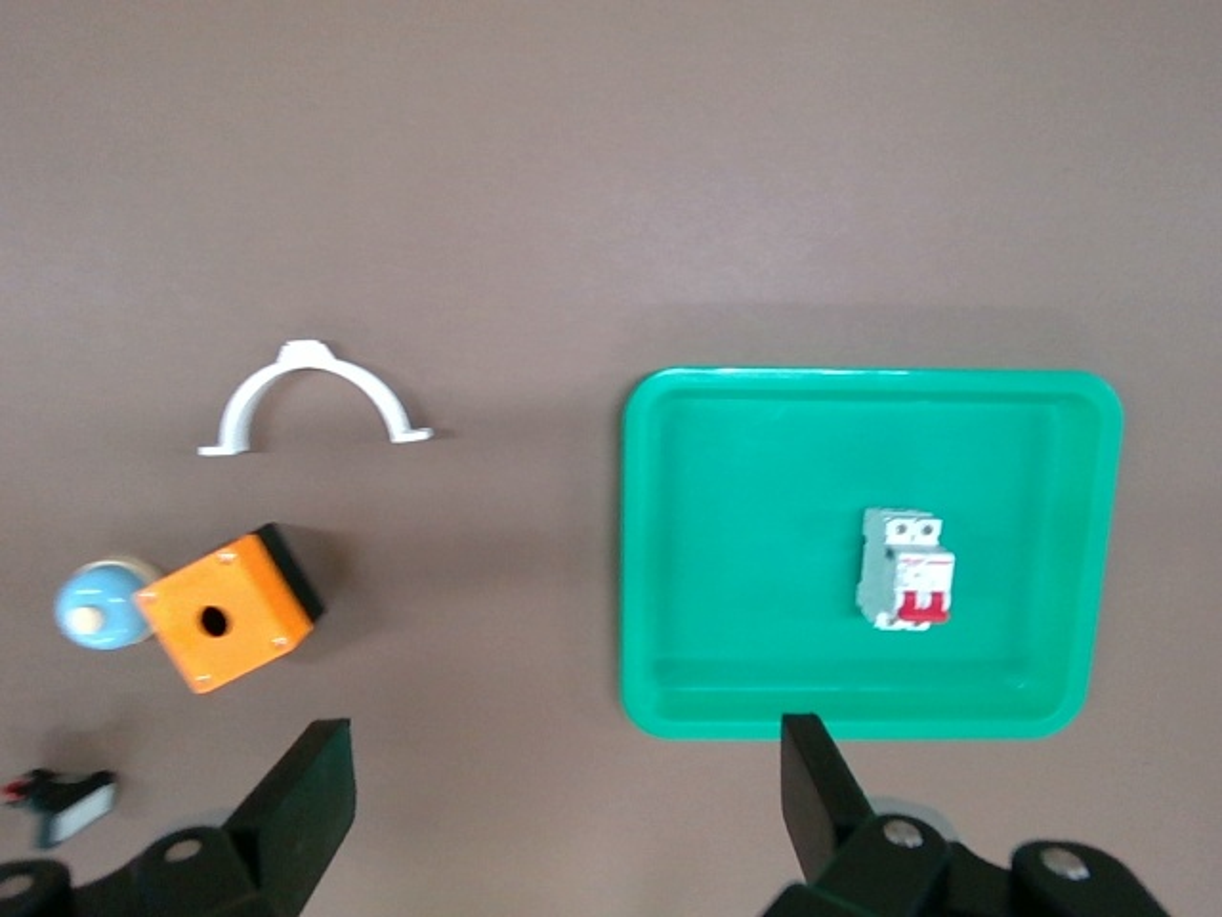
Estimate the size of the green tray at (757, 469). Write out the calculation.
Real size ≈ 33.1 cm
Opposite edges: (623, 554), (1104, 554)
Apparent size = 1104 − 623 = 481 px
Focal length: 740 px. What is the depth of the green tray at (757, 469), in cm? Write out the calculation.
Distance = focal length × real size / apparent size = 740 × 33.1 / 481 = 50.9 cm
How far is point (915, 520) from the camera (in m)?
0.48
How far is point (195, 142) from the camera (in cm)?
47.4
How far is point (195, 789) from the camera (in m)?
0.56
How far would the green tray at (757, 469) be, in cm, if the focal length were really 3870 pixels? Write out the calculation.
Distance = focal length × real size / apparent size = 3870 × 33.1 / 481 = 266.3 cm
